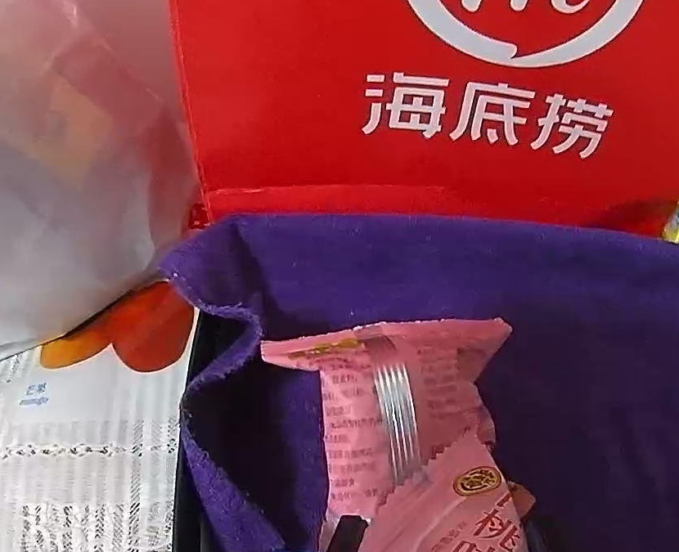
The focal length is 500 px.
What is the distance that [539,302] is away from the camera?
8.73 inches

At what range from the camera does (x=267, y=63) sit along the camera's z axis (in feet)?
0.547

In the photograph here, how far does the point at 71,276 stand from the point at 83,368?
0.139 feet

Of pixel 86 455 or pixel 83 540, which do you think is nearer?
pixel 83 540

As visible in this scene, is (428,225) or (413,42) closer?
(413,42)

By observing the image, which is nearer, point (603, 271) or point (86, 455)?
point (86, 455)

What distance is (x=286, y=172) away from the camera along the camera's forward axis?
20.5 centimetres

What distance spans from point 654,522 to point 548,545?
115 millimetres

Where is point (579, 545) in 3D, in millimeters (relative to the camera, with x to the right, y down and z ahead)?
(87, 97, 150)

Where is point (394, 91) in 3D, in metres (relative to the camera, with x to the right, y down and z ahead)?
(0.017, -0.069, 0.176)

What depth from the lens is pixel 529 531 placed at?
9.3cm

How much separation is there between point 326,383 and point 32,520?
0.469 feet

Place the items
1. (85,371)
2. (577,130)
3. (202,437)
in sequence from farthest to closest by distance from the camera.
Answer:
(85,371) → (577,130) → (202,437)

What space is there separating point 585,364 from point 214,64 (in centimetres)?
19.5

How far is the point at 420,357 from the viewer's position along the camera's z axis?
0.447ft

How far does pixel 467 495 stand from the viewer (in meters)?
0.101

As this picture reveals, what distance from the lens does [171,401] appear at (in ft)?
0.648

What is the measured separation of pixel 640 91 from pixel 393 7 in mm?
98

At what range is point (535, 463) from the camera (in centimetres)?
17.3

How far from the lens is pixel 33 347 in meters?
0.214

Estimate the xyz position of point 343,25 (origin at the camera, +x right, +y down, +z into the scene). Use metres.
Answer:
(-0.003, -0.086, 0.157)

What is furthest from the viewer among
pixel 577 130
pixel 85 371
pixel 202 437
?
pixel 85 371

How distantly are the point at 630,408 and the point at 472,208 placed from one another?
0.371 ft
